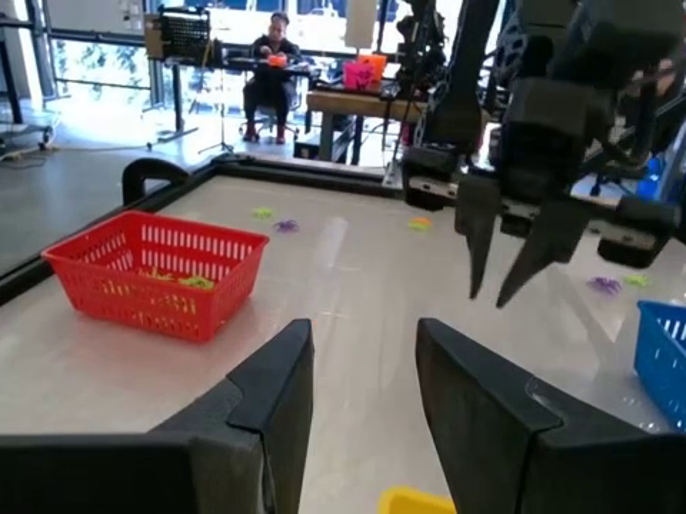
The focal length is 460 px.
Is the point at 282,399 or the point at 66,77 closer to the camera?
the point at 282,399

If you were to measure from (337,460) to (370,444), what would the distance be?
2.4 cm

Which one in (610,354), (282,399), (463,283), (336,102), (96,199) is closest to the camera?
(282,399)

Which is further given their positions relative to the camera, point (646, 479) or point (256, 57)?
point (256, 57)

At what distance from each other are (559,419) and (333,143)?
2.08 meters

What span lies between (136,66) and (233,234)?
3.63m

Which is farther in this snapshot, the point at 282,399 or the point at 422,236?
the point at 422,236

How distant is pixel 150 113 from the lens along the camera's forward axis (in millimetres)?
3449

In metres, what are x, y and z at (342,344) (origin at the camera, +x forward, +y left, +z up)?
(0.373, 0.001, -0.071)

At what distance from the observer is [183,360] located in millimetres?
332

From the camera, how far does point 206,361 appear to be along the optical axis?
33.5 cm

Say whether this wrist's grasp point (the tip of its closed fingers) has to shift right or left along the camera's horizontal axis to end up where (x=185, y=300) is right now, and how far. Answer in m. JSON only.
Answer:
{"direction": "left", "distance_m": 0.121}

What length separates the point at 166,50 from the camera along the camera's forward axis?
3064 mm

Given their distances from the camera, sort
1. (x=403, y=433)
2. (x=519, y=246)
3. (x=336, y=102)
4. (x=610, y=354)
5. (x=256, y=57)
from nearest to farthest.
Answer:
(x=403, y=433)
(x=610, y=354)
(x=519, y=246)
(x=336, y=102)
(x=256, y=57)

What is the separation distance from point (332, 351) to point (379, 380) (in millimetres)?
45

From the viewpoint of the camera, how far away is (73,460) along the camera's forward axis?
0.113 feet

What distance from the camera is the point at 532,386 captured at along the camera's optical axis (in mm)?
73

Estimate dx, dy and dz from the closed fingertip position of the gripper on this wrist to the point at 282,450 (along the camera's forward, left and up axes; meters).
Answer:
(-0.041, 0.014, -0.009)

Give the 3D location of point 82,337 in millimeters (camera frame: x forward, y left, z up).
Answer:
(342, 199, -62)

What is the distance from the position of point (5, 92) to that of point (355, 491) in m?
3.95

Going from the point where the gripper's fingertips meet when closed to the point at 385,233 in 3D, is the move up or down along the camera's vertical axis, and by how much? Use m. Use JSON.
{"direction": "up", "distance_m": 0.050}

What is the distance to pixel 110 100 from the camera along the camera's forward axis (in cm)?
350.7

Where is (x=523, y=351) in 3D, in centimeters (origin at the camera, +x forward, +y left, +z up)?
(39.4, -15.1, -8.0)

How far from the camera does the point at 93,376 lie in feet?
1.01

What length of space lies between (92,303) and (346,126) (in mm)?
1887

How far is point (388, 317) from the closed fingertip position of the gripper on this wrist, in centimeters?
31.0

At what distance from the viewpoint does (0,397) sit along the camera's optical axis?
0.919 feet
